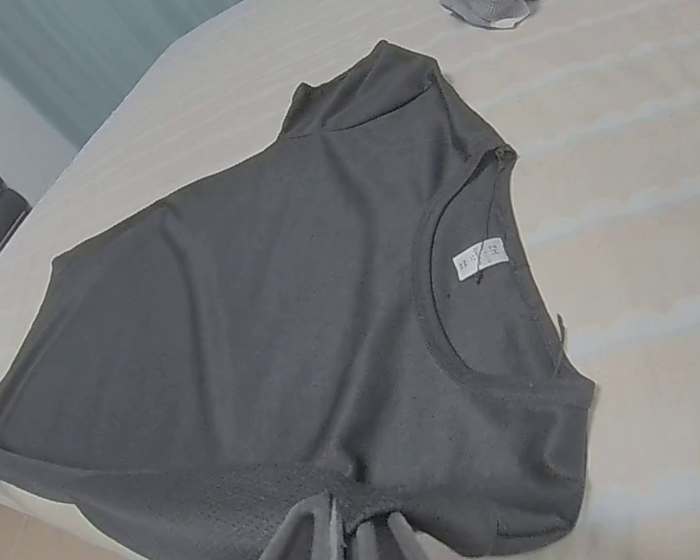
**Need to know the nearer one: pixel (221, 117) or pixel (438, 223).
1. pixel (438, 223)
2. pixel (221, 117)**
1.

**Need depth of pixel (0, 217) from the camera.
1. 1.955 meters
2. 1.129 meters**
1.

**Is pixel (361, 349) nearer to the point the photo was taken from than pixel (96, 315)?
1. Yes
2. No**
1.

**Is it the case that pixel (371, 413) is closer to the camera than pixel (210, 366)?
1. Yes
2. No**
1.

